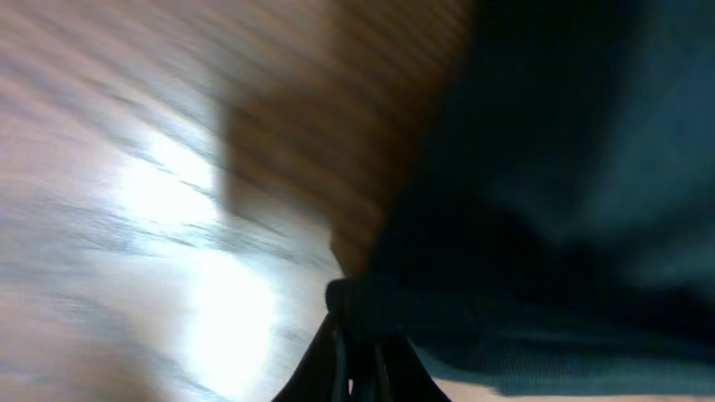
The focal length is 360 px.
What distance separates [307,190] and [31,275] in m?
0.08

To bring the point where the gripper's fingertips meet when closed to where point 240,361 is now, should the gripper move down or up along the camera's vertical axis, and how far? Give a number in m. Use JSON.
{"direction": "down", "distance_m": 0.021}

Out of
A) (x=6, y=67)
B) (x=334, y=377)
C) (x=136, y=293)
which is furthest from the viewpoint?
(x=136, y=293)

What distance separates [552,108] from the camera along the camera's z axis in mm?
113

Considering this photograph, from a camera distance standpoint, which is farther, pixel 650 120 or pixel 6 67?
pixel 650 120

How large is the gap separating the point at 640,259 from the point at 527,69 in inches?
3.65

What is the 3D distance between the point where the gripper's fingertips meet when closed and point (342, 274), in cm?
2.7

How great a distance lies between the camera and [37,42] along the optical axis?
0.273 feet

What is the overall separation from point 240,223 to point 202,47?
49 millimetres

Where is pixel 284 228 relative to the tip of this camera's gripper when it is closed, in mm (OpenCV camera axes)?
(-22, -26, 15)

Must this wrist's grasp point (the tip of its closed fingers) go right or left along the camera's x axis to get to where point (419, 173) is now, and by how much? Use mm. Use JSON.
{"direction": "right", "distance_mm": 19}

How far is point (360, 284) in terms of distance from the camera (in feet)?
0.40

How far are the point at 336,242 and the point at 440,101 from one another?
2.11 inches

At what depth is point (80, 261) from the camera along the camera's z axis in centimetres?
10.2

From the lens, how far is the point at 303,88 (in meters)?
0.10

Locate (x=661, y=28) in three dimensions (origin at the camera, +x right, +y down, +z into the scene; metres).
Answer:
(0.091, -0.052, 0.109)

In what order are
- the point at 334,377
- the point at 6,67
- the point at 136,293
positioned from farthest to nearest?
the point at 136,293 > the point at 6,67 > the point at 334,377

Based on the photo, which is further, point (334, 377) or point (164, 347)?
point (164, 347)

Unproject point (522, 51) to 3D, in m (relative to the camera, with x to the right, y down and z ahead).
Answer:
(0.047, -0.044, 0.105)

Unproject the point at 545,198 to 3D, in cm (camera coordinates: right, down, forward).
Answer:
(6.4, -0.1, 12.4)

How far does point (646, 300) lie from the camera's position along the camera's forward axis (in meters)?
0.15

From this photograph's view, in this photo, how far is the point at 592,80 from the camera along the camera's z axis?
112 mm

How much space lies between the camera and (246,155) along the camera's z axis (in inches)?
3.98

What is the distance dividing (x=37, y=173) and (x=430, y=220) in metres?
0.11

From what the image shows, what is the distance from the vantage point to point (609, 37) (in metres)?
0.11

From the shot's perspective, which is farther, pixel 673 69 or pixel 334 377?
pixel 673 69

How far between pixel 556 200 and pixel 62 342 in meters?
0.17
